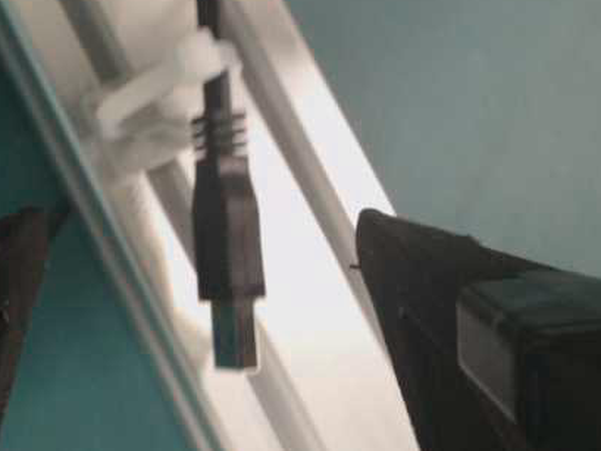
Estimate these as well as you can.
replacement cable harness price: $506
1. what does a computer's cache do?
it keeps frequently used data close at hand so the computer can get to it faster.
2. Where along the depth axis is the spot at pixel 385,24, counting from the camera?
25.4 centimeters
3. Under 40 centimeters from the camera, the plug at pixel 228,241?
yes
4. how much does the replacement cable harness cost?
the replacement cable harness costs $506.
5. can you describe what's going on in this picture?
a dark cable with a connector on its end hangs in front of a pale, brightly lit strip that runs diagonally across the view. a white clip or tie sits near the top of the cable, and the surfaces on either side are teal. dark gripper fingers show at the left and right edges.
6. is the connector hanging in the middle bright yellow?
no, it's black
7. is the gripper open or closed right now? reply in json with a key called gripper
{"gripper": "open"}
